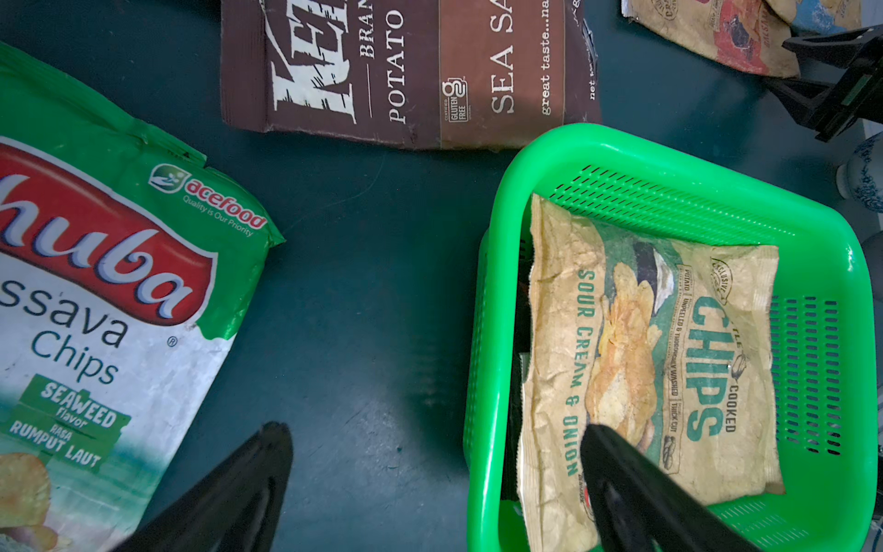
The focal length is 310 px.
- For a student exercise: find the displacement, in the gripper frame, from the fingertips to the green basket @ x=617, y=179. In mm, please. No need to be exact. Positive means right and up and forward.
= [+121, +44, +147]
